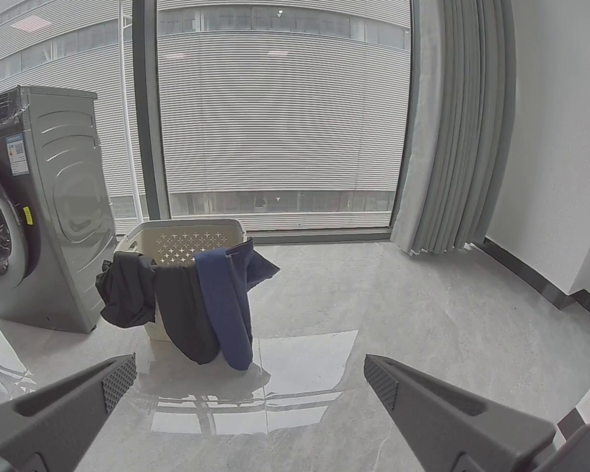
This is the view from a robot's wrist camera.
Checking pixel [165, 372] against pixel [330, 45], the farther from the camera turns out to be pixel [330, 45].
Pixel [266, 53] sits 108 centimeters from the camera.
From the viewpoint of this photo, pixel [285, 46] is 108 centimeters away.
